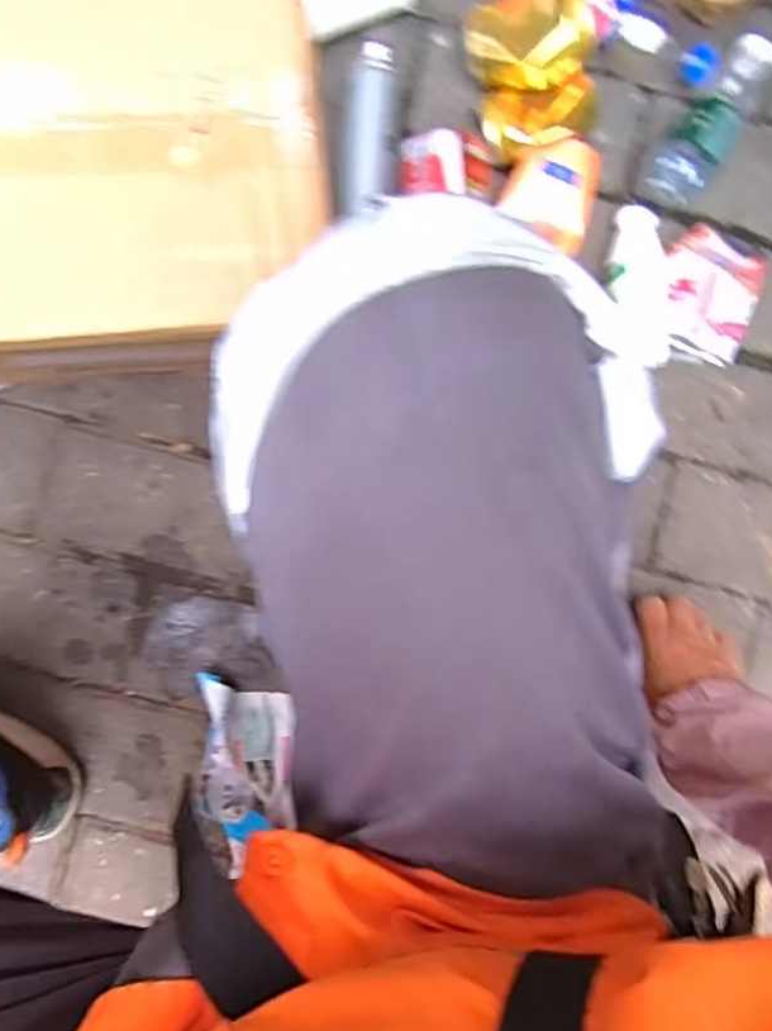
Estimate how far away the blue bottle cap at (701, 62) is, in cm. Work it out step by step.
Opposite edges: (698, 43), (698, 87)
Real size ≈ 4.2 cm
Apparent size = 87 - 43 = 44 px
Focal length ≈ 760 px
Depth = focal length · real size / apparent size = 760 · 4.2 / 44 = 72.5 cm
